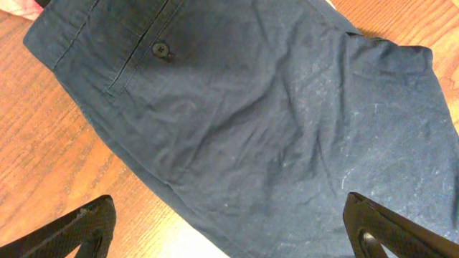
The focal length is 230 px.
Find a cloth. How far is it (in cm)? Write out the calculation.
Location: (267, 113)
Opposite edges: (95, 128), (453, 128)
Size in pixels = 453 − 95 = 358 px
Real size ≈ 39.7 cm
Depth = focal length × real size / size in pixels = 230 × 39.7 / 358 = 25.5 cm
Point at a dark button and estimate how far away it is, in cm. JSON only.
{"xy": [160, 46], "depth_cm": 23.4}
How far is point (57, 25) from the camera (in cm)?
22.6
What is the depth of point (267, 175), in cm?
25.1
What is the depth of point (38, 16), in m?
0.22
